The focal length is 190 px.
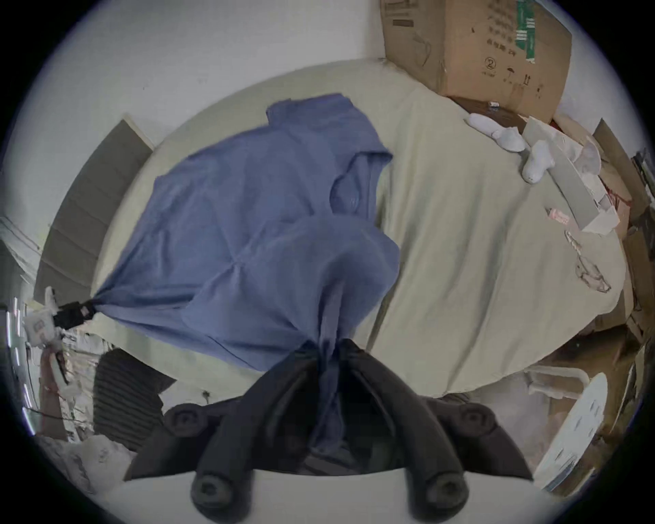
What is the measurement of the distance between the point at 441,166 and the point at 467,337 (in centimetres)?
23.5

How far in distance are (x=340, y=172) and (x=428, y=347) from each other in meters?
0.233

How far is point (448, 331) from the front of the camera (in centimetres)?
16.7

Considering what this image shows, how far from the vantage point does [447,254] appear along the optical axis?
19.1 cm

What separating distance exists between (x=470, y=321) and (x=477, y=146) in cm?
30.8

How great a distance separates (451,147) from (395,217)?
0.633 ft

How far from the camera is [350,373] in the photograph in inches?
2.95

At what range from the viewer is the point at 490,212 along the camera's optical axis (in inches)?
7.62

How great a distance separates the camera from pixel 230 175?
282mm

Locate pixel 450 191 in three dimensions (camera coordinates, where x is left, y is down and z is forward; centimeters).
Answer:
(-16.6, -9.6, 21.7)

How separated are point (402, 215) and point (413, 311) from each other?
112 millimetres

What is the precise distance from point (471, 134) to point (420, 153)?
0.156 m

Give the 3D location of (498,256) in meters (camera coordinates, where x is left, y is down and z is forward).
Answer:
(-0.208, -0.008, 0.176)

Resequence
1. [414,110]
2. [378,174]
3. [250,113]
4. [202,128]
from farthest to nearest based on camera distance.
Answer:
[202,128] → [250,113] → [414,110] → [378,174]

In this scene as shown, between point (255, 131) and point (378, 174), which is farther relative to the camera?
point (255, 131)

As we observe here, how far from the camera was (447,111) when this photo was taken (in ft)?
0.954

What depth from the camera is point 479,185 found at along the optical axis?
211 millimetres

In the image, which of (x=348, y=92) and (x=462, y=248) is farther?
(x=348, y=92)

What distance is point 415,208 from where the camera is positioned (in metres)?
0.217

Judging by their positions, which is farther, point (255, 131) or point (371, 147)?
point (255, 131)

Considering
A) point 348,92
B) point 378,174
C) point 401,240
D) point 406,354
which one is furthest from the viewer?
point 348,92

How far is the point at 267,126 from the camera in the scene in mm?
332

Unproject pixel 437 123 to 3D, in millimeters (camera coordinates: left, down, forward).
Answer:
(-217, -273, 275)
